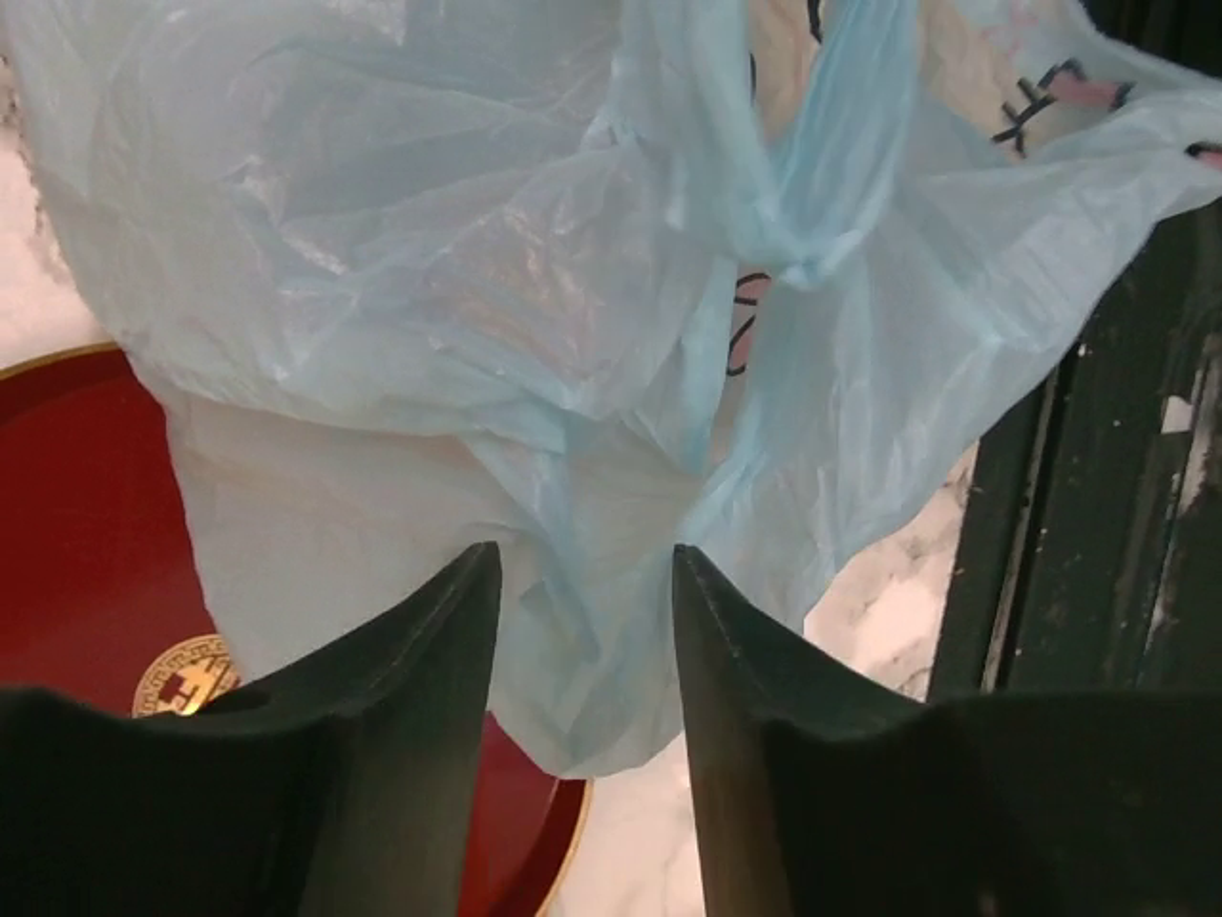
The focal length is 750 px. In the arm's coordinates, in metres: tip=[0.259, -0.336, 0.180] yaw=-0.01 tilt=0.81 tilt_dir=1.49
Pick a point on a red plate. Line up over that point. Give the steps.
Red plate: pixel (107, 625)
Spot straight below the gripper: (573, 485)
Offset right in the picture ≈ -0.187 m
Offset up in the picture ≈ -0.054 m
Picture right, in the arm's axes = (cos(yaw), sin(yaw)) = (cos(-0.01), sin(-0.01)) = (1.000, -0.010)
Picture up, in the arm's axes = (-sin(yaw), cos(yaw)) = (0.010, 1.000)
Move = offset right · picture right + offset up · picture up = -0.187 · (1.000, -0.010) + (-0.054) · (0.010, 1.000) = (-0.188, -0.052) m
New position = tip + move = (0.259, -0.336) + (-0.188, -0.052) = (0.071, -0.388) m
Length of the move = √((-0.188)² + (-0.052)²) = 0.195 m
Lined up already (within 0.02 m)? 0.195 ≥ 0.02, so no
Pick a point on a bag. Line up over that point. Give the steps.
Bag: pixel (413, 253)
Spot straight below the gripper: (573, 485)
Offset right in the picture ≈ -0.033 m
Offset up in the picture ≈ 0.062 m
Picture right, in the arm's axes = (cos(yaw), sin(yaw)) = (cos(-0.01), sin(-0.01)) = (1.000, -0.010)
Picture up, in the arm's axes = (-sin(yaw), cos(yaw)) = (0.010, 1.000)
Move = offset right · picture right + offset up · picture up = -0.033 · (1.000, -0.010) + 0.062 · (0.010, 1.000) = (-0.032, 0.062) m
New position = tip + move = (0.259, -0.336) + (-0.032, 0.062) = (0.227, -0.274) m
Length of the move = √((-0.032)² + 0.062²) = 0.070 m
Lined up already (within 0.02 m)? 0.070 ≥ 0.02, so no
